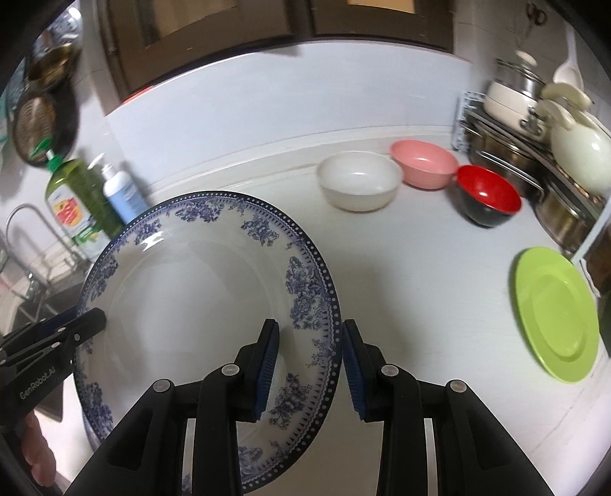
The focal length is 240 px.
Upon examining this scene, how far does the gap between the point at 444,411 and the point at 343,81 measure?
45.6 centimetres

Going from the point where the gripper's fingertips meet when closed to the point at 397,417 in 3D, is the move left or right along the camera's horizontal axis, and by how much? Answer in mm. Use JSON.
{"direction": "right", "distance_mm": 24}

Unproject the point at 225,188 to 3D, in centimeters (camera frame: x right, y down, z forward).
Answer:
(-16.2, -14.3, 42.4)

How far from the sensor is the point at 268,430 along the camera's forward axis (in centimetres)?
9.4

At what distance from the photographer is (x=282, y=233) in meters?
0.144

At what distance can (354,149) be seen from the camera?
42.2cm

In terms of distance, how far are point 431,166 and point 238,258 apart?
1.298ft

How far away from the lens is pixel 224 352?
12.3cm

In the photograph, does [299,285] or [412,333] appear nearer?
[299,285]

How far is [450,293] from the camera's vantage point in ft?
0.782

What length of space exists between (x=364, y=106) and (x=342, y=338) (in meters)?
0.432

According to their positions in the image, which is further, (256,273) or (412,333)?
(412,333)

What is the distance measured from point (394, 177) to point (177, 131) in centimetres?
37.6

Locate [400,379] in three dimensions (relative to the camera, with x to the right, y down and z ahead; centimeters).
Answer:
(3.2, 4.0, 7.0)

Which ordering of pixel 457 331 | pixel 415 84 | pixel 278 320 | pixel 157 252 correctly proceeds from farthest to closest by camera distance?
pixel 415 84 → pixel 457 331 → pixel 157 252 → pixel 278 320

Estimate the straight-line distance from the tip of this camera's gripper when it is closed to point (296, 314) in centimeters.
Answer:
1.3

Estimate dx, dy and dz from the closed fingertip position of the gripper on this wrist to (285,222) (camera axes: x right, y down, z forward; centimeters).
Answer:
(-1.6, -6.1, 1.6)

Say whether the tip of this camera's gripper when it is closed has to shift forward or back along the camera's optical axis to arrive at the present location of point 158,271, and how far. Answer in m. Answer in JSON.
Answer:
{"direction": "forward", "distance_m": 0.022}

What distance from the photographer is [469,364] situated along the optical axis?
18.5cm

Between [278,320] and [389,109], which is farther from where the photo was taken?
[389,109]

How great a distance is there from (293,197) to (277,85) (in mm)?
202

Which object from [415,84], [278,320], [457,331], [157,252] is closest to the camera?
[278,320]

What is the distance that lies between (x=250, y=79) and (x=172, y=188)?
0.833ft

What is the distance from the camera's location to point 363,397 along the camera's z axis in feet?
0.226

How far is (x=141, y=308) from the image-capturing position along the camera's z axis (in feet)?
0.454

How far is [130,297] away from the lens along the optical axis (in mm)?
142

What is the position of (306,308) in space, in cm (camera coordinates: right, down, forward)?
(-0.1, 2.4, 12.2)
